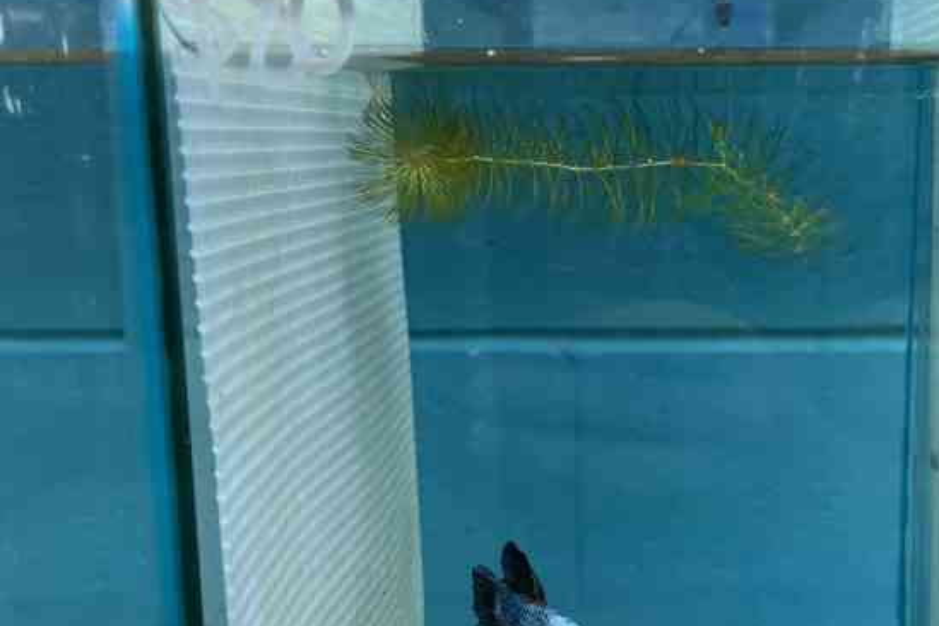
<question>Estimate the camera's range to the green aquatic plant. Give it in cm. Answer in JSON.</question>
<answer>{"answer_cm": 46.3}</answer>
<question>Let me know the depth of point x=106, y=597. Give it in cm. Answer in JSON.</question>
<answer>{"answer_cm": 52.5}</answer>
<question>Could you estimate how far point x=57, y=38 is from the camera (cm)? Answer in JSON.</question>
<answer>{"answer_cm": 41.1}</answer>
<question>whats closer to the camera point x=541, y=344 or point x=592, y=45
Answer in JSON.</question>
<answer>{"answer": "point x=592, y=45"}</answer>
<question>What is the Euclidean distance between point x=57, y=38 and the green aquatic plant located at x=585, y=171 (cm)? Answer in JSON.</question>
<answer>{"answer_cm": 13.2}</answer>
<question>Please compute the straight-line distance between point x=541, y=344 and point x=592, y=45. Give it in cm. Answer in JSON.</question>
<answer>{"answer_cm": 11.8}</answer>
